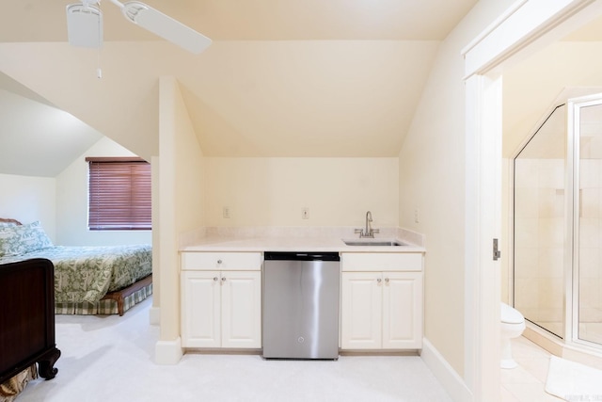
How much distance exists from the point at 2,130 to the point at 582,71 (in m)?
5.95

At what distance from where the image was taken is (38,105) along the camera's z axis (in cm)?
356

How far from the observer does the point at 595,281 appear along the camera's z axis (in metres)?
2.45

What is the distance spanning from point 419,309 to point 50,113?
4917mm

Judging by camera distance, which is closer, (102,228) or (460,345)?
(460,345)

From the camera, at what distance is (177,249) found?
94.7 inches

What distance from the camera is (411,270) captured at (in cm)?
242

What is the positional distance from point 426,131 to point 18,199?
5718 millimetres

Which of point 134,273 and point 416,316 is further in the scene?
point 134,273

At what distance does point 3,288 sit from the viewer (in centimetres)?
180

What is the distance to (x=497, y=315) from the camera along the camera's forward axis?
5.53 ft

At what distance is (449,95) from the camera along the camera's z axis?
2.01 m

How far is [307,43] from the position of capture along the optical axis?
7.23ft

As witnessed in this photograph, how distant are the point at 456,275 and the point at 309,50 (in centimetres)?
193

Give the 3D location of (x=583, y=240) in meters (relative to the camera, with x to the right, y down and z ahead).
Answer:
(2.38, 0.33, 2.44)

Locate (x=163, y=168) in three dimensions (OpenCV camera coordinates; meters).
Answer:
(-1.10, -0.26, 2.32)

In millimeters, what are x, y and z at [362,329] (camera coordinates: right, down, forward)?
(512, 1062, 2408)

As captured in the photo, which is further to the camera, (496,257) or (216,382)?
(216,382)

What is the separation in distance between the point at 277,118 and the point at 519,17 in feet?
5.97

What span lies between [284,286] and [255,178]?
1238 millimetres

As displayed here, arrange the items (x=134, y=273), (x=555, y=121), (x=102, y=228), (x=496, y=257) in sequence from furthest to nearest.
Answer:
1. (x=102, y=228)
2. (x=134, y=273)
3. (x=555, y=121)
4. (x=496, y=257)

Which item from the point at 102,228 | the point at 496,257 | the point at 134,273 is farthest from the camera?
the point at 102,228

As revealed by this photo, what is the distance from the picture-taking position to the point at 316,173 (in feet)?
10.2
